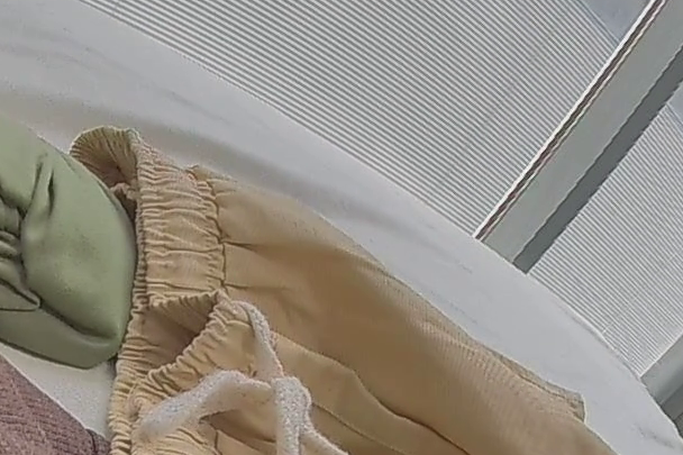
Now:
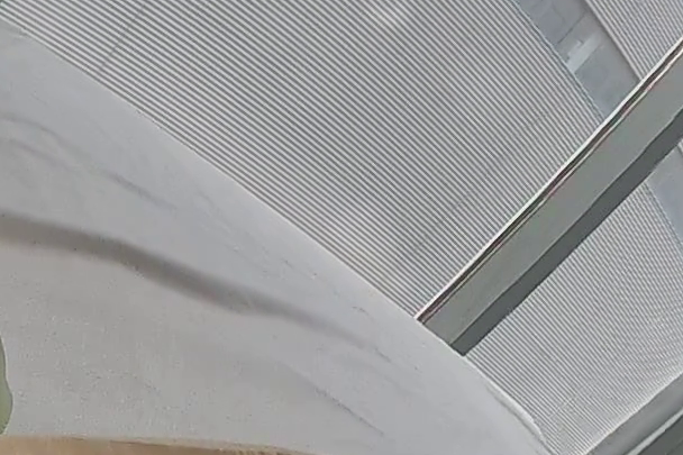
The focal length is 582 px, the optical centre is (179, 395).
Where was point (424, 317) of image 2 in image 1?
[480, 238]
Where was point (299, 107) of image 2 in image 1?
[329, 28]
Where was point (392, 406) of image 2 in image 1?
[493, 313]
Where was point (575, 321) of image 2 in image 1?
[634, 228]
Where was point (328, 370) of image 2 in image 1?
[428, 275]
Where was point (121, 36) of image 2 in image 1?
out of view
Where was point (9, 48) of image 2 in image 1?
out of view
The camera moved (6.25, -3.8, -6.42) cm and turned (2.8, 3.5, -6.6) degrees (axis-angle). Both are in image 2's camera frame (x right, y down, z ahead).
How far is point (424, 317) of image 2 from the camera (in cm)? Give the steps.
Match in image 1: (480, 238)
Lens distortion: too large to triangulate
Depth ≈ 149.2 cm
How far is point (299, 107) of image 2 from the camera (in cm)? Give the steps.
Match in image 1: (329, 28)
Lens distortion: too large to triangulate
Depth ≈ 115.9 cm
